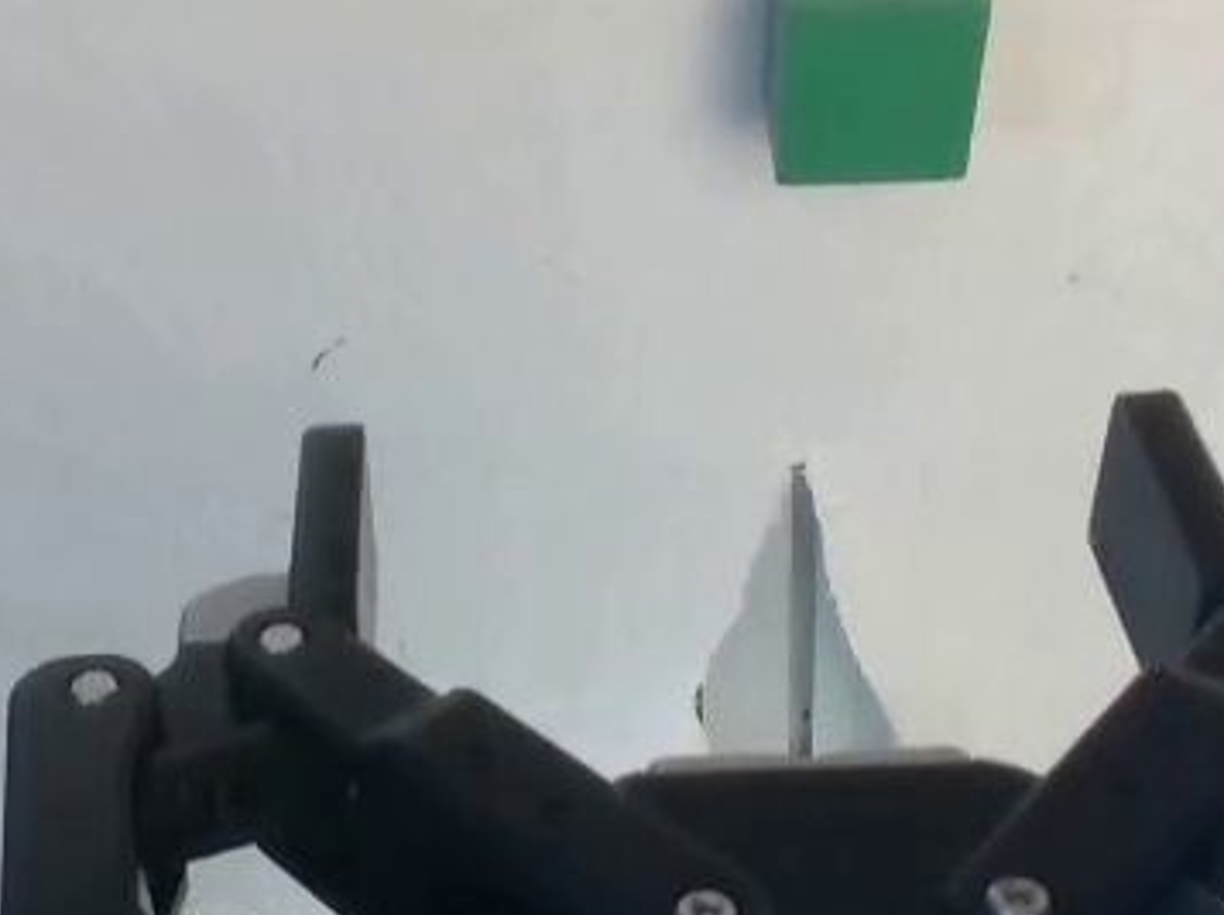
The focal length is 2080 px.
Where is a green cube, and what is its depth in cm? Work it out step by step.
Location: (876, 42)
Edges: (769, 46), (982, 46)
Size in the image = 982 - 769 = 213 px
Real size ≈ 5.1 cm
Depth = focal length · real size / size in the image = 2080 · 5.1 / 213 = 49.8 cm
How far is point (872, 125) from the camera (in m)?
0.53
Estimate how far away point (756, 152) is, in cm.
58.9
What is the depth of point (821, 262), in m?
0.61
